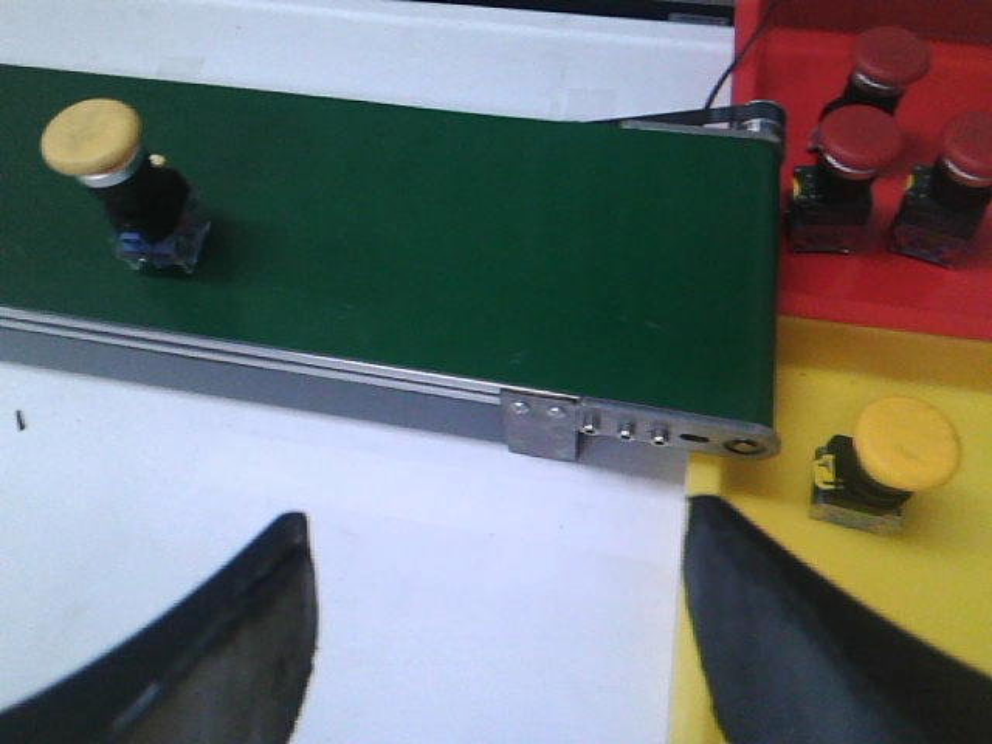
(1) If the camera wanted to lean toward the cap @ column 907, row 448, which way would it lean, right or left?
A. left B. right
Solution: B
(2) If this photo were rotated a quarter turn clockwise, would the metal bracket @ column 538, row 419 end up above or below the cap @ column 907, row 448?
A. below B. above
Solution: B
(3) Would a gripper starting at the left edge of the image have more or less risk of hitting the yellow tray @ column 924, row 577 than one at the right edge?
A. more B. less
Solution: B
